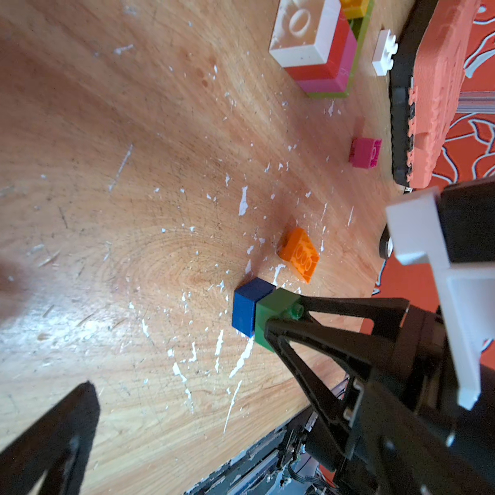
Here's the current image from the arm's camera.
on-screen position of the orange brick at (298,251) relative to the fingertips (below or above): above
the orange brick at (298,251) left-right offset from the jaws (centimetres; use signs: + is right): 6.6
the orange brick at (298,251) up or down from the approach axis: down
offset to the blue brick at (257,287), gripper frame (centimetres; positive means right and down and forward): 2.4, 4.4, 11.9
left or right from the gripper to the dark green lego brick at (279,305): right
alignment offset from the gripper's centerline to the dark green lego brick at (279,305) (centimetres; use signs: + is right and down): 3.9, 4.6
